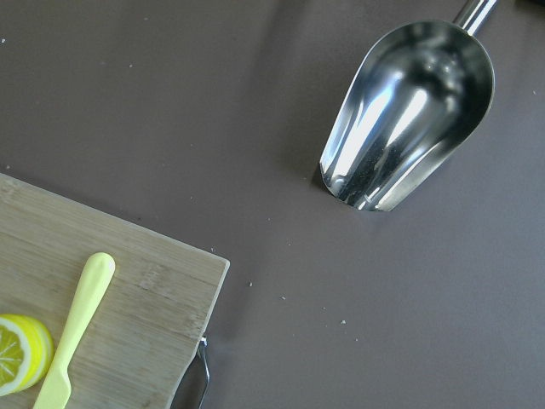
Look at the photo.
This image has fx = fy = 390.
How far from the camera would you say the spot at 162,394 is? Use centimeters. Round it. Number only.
30
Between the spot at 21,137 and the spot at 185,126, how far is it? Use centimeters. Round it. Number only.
14
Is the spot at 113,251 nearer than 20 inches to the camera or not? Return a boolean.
True
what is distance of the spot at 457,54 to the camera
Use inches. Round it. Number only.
11
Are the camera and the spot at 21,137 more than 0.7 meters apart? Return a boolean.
False
